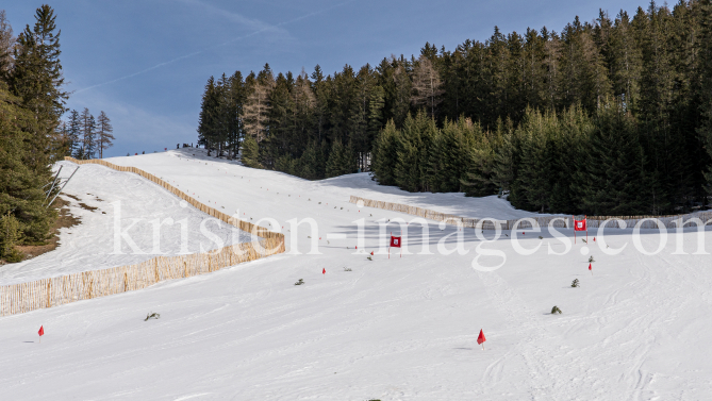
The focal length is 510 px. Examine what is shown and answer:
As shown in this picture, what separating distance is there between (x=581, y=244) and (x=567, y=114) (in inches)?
1428

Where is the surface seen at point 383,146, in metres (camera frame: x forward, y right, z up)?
(74.34, 4.27, 7.78)

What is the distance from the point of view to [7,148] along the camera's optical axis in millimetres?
37984

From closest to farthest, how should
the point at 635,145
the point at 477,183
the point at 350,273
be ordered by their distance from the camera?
the point at 350,273, the point at 635,145, the point at 477,183

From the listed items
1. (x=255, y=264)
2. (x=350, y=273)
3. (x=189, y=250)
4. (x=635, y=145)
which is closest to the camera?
(x=350, y=273)

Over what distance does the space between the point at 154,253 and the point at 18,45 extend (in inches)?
1110

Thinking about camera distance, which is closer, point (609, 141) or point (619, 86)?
point (609, 141)

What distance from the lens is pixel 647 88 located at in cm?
4972

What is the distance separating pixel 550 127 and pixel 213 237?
37403 millimetres

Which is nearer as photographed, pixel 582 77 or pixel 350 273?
pixel 350 273

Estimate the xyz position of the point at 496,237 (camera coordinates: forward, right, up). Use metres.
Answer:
(34.77, 9.98, -2.64)

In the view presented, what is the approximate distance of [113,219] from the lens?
46734 mm

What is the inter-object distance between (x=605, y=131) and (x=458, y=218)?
1696 centimetres

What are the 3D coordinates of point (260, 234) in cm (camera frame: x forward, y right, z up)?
(3643, -655, -246)

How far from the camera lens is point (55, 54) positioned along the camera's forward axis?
174 ft

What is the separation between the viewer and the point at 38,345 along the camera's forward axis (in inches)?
646

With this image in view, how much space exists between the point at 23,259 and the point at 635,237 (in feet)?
128

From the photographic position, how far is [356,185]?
74286 millimetres

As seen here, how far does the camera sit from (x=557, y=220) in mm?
39736

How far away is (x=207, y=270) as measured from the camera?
92.5 ft

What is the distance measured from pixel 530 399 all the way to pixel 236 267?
2310 cm

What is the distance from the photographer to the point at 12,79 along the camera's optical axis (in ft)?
162

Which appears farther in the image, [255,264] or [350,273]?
[255,264]
